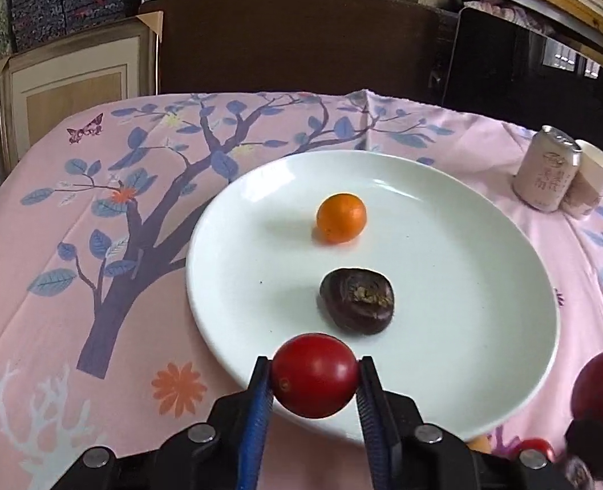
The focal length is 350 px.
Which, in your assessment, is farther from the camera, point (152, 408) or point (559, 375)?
point (559, 375)

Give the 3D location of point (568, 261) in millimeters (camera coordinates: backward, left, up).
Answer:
(-282, -271, -9)

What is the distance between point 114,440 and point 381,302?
175 millimetres

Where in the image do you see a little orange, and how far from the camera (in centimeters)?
(342,217), 24.8 centimeters

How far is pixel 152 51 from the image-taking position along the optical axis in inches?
33.38

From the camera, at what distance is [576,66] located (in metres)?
0.776

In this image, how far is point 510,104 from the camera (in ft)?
2.972

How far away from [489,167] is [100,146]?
484mm

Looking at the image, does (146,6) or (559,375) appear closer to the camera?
(559,375)

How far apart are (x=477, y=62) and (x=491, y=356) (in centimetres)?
97.8

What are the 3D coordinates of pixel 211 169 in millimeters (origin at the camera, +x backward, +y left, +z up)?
(-334, 89, 75)

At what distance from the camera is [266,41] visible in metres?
0.899

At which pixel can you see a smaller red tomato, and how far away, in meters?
(314, 375), 0.101 meters

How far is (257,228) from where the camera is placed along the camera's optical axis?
260 mm

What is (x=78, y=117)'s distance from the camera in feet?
1.441

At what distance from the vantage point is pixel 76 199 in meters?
0.294

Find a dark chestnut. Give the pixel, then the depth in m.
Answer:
[357, 301], 0.199 m

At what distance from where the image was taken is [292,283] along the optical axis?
235mm

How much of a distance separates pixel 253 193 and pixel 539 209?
0.321 m

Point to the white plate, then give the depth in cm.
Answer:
(461, 363), 19.6 cm

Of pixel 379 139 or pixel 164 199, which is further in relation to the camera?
pixel 379 139
